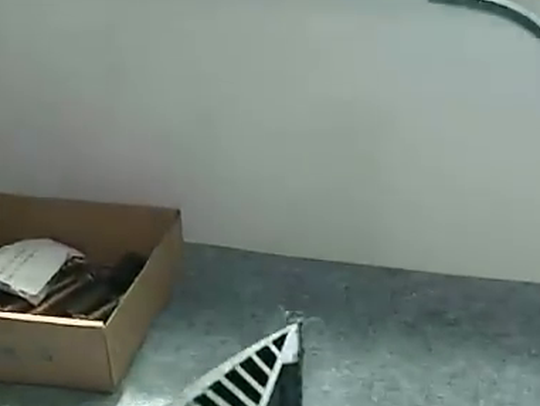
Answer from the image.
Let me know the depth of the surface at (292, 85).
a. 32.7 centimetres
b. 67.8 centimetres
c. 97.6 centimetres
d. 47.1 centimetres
d
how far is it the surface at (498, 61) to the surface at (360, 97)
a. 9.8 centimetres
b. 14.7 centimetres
a
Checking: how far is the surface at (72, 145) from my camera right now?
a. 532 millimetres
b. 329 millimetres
a
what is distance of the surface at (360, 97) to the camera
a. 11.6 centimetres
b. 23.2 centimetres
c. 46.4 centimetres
c
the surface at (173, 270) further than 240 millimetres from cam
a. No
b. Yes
b
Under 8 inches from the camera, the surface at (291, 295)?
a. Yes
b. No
b
